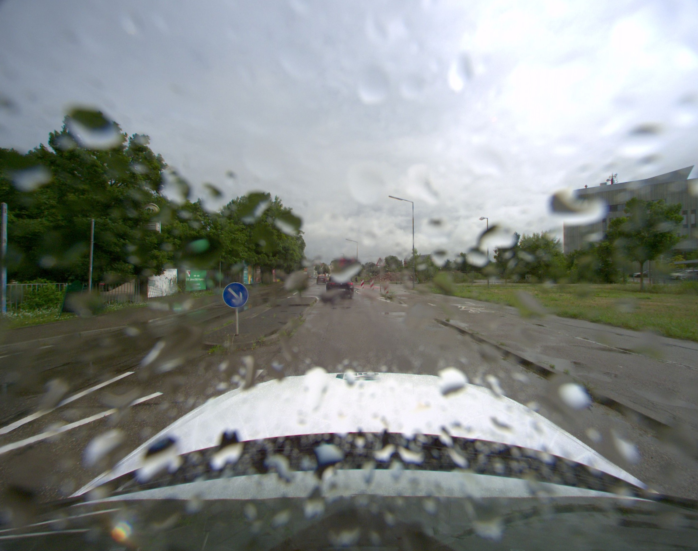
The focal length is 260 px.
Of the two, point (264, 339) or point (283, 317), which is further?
point (283, 317)

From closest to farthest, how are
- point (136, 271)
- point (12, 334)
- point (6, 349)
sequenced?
1. point (6, 349)
2. point (12, 334)
3. point (136, 271)

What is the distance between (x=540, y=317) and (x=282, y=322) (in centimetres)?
772

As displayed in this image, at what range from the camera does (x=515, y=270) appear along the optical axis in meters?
45.6

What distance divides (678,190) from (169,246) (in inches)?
4062

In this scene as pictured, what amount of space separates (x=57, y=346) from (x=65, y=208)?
30.1 feet

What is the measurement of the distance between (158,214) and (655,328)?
63.2 feet

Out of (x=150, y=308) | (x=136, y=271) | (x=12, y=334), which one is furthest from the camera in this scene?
(x=136, y=271)

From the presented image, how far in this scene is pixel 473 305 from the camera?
11.2 metres

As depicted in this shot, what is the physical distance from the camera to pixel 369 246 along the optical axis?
19435mm

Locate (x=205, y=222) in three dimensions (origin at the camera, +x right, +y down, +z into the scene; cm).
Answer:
(-1175, -401, 2073)

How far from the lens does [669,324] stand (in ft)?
19.5

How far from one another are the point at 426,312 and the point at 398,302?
3714 millimetres

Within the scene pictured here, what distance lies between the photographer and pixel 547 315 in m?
8.17

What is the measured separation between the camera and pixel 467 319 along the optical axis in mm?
8001

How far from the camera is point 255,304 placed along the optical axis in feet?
21.4

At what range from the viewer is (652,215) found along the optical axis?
59.9 feet

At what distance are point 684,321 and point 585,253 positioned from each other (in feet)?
161

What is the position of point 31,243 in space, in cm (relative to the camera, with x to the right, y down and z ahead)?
(-1307, -123, 1059)

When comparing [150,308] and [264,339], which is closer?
[264,339]

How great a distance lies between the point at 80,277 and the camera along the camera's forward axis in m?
11.6

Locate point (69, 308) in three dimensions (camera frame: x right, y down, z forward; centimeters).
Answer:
(-985, 117, 905)
